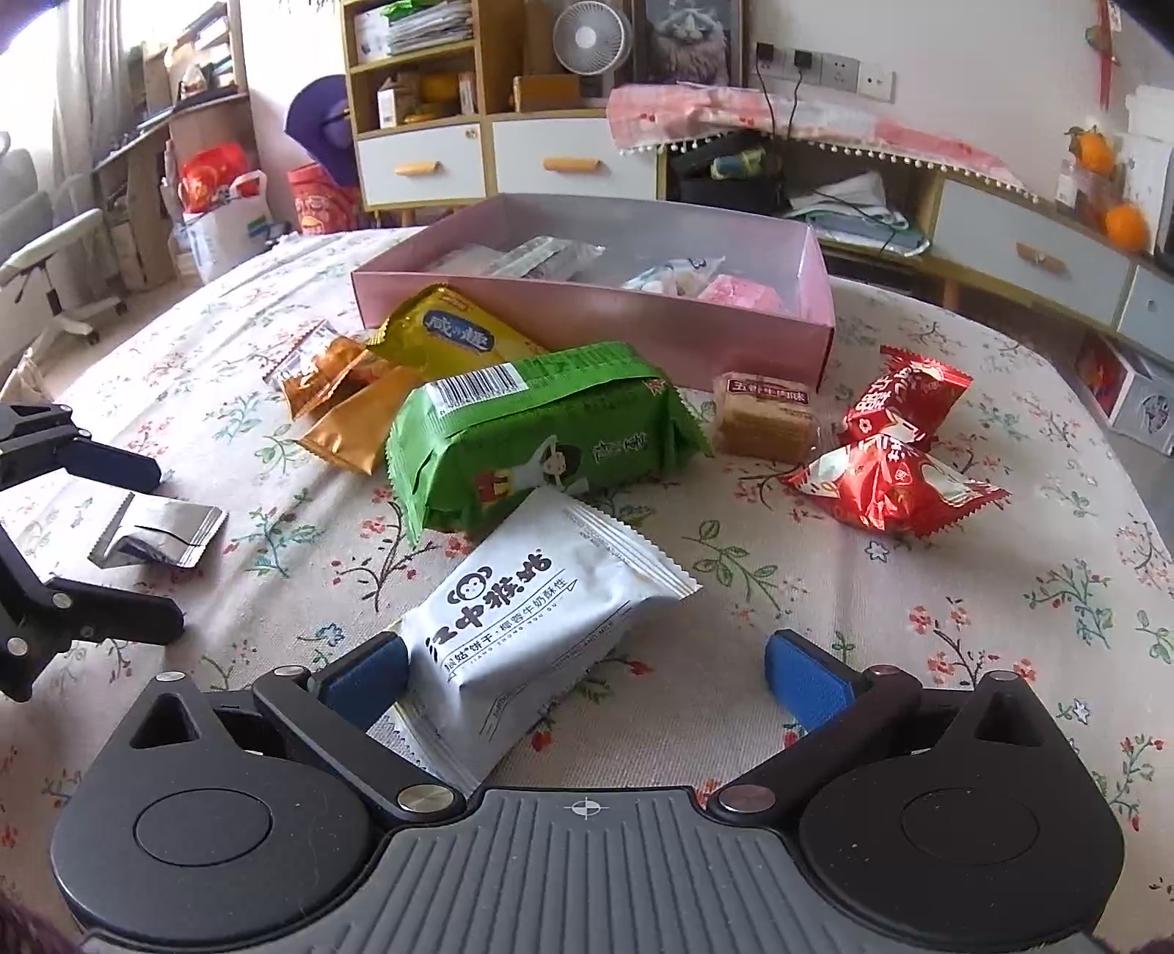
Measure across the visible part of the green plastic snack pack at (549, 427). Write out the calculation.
True size ≈ 10.3 cm
Edges: (389, 474), (675, 391)
Size in pixels = √((675 − 389)² + (474 − 391)²) = 298 px
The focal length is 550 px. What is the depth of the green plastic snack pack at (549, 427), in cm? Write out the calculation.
Distance from the camera = focal length × true size ÷ size in pixels = 550 × 10.3 ÷ 298 = 19.0 cm
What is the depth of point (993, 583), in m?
0.16
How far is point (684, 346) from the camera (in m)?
0.24
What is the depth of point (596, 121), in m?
0.88
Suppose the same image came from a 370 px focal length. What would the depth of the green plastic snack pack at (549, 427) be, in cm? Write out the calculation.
Distance from the camera = focal length × true size ÷ size in pixels = 370 × 10.3 ÷ 298 = 12.8 cm
